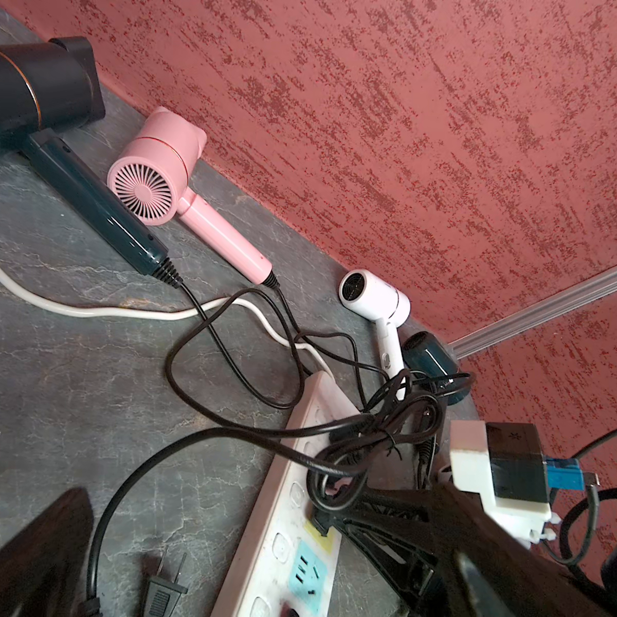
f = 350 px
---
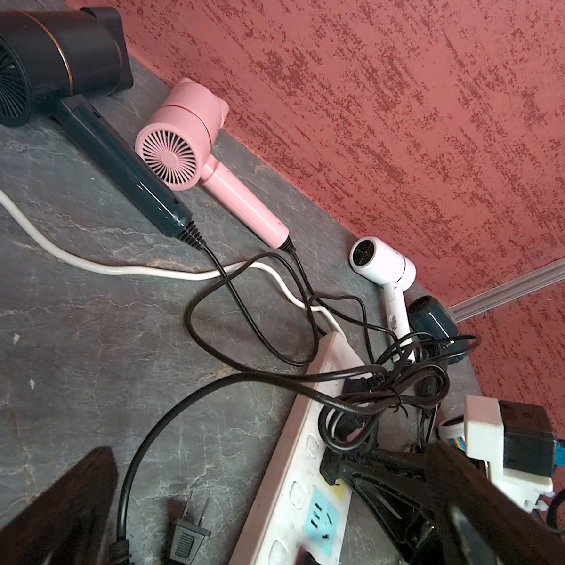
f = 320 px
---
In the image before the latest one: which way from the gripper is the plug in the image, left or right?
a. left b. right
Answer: a
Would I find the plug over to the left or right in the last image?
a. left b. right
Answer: a
